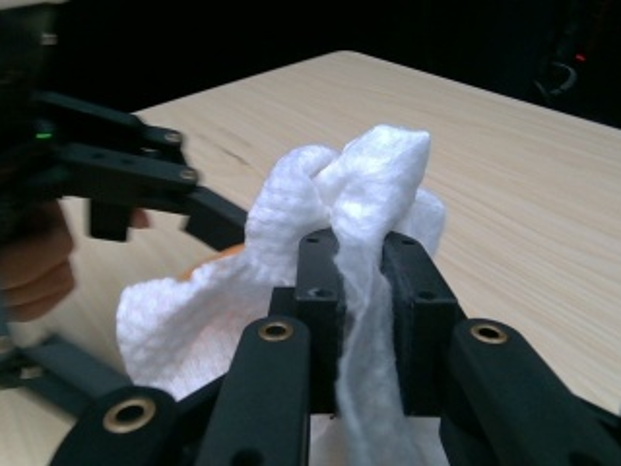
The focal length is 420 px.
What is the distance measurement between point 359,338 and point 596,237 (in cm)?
31.1

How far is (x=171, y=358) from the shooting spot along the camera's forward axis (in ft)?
0.343

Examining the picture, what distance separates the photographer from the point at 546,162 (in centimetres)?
40.2

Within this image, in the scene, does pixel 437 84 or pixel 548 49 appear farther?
pixel 548 49

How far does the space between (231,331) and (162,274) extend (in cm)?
20.7

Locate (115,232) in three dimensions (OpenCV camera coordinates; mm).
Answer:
(-83, 0, 179)

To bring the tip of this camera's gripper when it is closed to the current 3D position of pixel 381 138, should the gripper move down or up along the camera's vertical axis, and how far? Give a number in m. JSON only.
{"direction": "up", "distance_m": 0.032}

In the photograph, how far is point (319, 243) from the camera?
9.5cm

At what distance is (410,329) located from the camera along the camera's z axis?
0.074m

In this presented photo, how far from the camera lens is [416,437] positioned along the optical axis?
79 mm

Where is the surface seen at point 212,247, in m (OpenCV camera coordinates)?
(-0.041, 0.006, 0.178)

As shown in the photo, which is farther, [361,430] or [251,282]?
[251,282]

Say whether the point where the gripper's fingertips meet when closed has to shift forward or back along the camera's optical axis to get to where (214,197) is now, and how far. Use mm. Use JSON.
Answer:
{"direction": "forward", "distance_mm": 57}

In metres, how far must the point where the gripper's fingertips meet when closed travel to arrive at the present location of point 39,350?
0.086

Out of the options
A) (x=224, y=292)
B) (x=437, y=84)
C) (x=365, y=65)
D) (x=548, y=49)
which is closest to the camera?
(x=224, y=292)

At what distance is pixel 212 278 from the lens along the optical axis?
102mm

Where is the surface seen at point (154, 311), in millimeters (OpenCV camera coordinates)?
(-36, 18, 98)

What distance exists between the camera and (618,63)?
1.560 m

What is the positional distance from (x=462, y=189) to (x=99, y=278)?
0.299 m

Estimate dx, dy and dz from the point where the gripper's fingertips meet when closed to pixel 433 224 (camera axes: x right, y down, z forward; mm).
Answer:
(28, -9, 17)

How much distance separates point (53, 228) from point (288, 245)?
12.3 centimetres

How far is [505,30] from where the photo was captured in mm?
1489

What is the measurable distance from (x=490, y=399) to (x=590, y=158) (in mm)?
439

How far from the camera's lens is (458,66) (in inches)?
62.52

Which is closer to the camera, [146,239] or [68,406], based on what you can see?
[68,406]

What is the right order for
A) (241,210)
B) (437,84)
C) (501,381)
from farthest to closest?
(437,84) > (241,210) > (501,381)

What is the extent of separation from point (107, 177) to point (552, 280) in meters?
0.273
